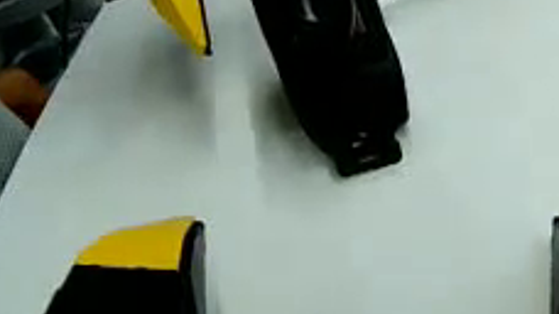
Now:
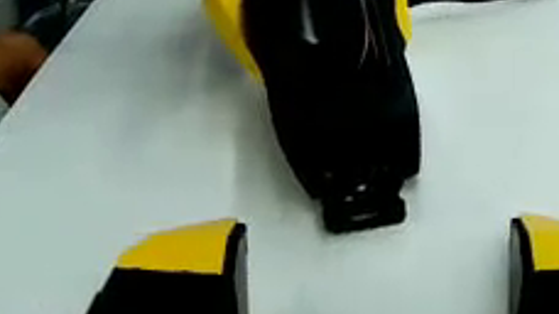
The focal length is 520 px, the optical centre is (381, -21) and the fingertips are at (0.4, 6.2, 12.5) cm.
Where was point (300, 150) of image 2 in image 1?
[306, 127]
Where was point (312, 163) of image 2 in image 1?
[315, 134]
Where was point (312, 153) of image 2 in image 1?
[315, 124]
